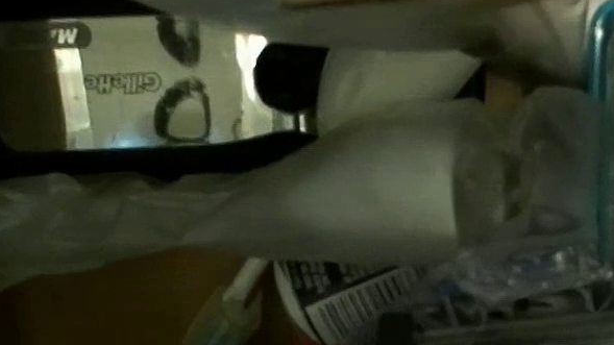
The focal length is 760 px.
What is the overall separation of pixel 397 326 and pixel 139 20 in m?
0.119

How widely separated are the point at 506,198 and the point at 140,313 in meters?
0.124

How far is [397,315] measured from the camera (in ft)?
0.504

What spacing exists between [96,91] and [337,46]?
76mm

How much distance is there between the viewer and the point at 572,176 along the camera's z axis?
17.3 centimetres

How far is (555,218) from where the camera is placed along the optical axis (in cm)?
17.5

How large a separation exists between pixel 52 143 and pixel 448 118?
11.3 centimetres

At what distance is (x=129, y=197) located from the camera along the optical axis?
7.26 inches

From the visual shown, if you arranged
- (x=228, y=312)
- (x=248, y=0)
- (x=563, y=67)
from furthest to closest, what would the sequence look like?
(x=228, y=312) → (x=563, y=67) → (x=248, y=0)

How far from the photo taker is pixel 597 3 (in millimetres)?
182

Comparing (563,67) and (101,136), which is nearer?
(563,67)

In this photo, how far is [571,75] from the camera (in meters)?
0.186

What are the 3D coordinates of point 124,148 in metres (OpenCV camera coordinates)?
(-0.050, -0.006, 0.224)

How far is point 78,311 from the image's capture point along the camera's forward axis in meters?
0.245

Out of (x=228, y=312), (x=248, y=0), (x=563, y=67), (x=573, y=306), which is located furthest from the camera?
(x=228, y=312)

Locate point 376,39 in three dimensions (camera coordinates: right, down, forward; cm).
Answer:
(1.6, -3.0, 17.5)

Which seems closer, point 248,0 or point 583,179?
point 248,0

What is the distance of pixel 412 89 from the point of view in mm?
189

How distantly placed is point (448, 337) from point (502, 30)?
7.4cm

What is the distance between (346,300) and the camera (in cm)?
20.2

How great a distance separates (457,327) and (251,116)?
0.294ft

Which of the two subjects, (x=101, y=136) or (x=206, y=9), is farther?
(x=101, y=136)

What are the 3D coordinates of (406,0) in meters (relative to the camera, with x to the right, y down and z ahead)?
(0.015, -0.026, 0.118)
